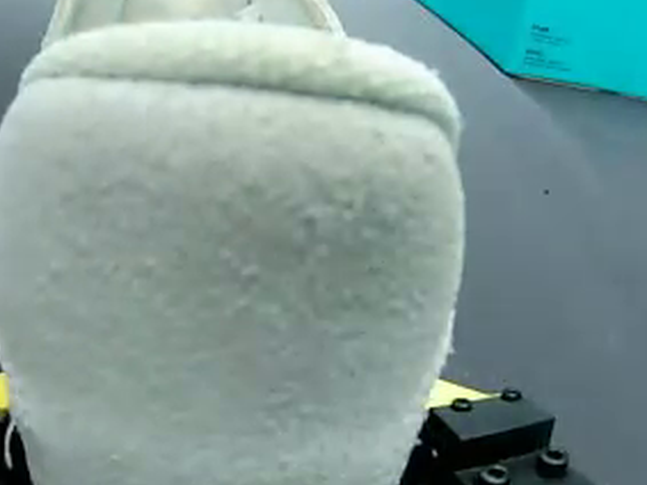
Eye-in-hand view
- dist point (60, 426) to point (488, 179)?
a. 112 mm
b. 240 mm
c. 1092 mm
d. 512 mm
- b
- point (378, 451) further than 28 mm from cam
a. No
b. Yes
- b
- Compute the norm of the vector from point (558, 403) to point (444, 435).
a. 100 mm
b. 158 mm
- a
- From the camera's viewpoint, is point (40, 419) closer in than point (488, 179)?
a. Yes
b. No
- a
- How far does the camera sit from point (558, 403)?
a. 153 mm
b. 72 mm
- a
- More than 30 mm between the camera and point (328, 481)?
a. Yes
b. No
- a
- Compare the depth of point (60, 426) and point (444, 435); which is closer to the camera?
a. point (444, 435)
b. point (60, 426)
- b
